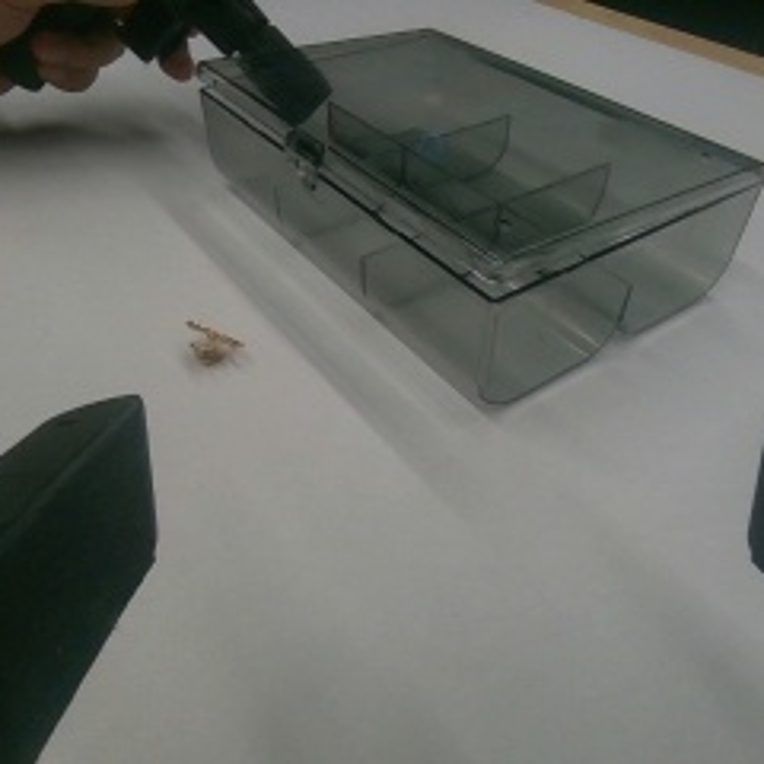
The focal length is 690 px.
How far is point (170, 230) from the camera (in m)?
0.288
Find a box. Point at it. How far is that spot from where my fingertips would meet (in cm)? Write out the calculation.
Where the fingertips would meet: at (430, 422), depth ≈ 11.2 cm
Box: at (507, 214), depth ≈ 24.9 cm
Forward = object depth − fingertip depth = 24.9 − 11.2 = 13.7 cm
Right of the fingertips ≈ 3.9 cm
Down from the fingertips ≈ -6.7 cm
Distance = √(forward² + right² + down²) = √(13.7² + 3.9² + (-6.7)²) = 15.7 cm
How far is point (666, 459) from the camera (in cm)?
19.6
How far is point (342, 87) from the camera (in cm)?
31.8
